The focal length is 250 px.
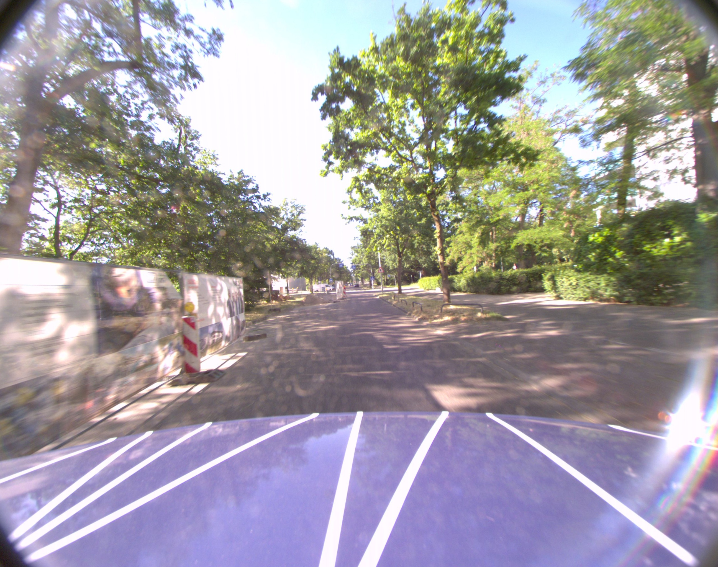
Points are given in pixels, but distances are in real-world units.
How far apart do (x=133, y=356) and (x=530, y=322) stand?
968cm

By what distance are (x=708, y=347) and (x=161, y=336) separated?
9.35 m

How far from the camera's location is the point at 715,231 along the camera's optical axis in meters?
6.38

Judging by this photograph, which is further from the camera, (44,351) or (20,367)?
(44,351)

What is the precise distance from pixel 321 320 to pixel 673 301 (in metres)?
11.9

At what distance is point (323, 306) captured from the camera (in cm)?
2034

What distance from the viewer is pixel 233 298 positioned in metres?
7.04

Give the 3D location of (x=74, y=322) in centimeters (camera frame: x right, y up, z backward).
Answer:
(-301, -38, -265)

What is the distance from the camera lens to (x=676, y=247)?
7203 mm

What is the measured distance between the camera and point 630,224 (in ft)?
28.4

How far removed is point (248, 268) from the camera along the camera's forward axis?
1588cm

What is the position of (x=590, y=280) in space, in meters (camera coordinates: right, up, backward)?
(8.47, 0.21, -9.26)

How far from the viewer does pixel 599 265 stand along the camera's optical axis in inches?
367

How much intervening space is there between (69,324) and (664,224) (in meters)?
13.2

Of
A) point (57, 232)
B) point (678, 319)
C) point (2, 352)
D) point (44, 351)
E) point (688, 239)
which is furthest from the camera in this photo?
point (57, 232)

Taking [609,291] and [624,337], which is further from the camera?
[609,291]

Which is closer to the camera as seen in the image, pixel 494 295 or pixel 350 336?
pixel 350 336

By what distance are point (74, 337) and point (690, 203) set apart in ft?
47.1

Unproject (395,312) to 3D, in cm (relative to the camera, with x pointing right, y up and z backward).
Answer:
(200, -147, -1432)

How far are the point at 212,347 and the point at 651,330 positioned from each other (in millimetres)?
9901

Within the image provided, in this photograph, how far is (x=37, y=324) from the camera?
7.62 feet

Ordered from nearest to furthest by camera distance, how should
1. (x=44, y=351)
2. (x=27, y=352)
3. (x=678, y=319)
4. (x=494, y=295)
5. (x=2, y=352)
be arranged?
1. (x=2, y=352)
2. (x=27, y=352)
3. (x=44, y=351)
4. (x=678, y=319)
5. (x=494, y=295)

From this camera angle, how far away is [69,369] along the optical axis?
8.46ft
